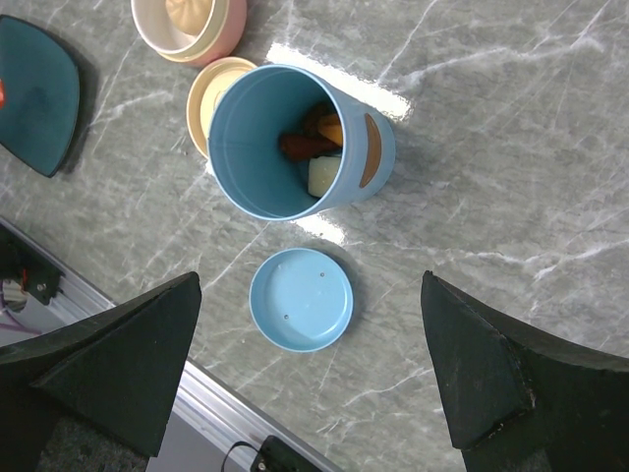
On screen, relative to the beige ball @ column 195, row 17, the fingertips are lower.
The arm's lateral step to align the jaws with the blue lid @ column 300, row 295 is 20 millimetres to the left.
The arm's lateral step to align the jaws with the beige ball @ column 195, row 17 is 127 millimetres to the left.
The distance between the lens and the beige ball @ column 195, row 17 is 392 millimetres.
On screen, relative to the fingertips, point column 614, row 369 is lower.
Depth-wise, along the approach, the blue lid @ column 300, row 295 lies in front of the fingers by 143 millimetres.
